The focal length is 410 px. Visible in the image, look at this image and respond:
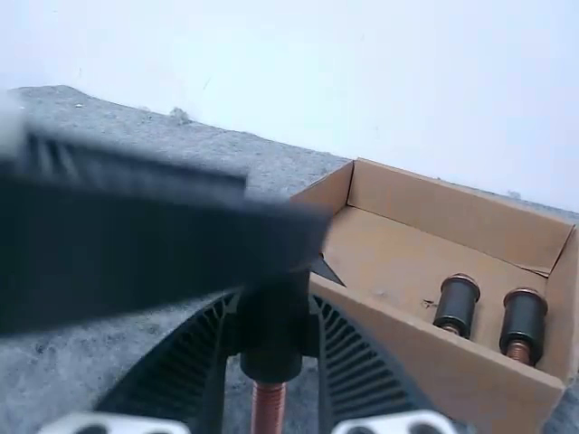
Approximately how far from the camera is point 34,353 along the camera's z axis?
0.178 meters

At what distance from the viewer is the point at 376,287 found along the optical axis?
9.58 inches

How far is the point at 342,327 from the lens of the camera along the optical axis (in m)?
0.102

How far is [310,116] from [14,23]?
0.484 m

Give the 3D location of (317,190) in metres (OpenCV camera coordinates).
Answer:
(0.013, -0.019, 0.279)

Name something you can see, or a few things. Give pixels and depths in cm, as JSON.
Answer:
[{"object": "black sleeve", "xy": [270, 334], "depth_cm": 10.6}, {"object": "copper bolt", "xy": [269, 407], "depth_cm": 11.5}]

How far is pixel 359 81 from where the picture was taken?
41.9 cm

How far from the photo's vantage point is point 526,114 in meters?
0.369

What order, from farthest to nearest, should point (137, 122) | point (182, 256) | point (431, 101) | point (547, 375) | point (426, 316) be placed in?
point (137, 122), point (431, 101), point (426, 316), point (547, 375), point (182, 256)

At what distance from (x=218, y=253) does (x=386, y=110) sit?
37.7cm

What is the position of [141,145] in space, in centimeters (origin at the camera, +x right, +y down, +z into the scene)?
(-16.8, -7.8, 43.9)

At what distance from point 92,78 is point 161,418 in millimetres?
610

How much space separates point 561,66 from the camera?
13.52 inches

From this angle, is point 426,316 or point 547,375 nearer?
point 547,375

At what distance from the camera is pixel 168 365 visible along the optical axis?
0.283ft

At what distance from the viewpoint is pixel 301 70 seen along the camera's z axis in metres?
0.440

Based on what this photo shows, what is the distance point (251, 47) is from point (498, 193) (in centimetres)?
30.4

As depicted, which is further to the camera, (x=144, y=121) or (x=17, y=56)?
(x=17, y=56)
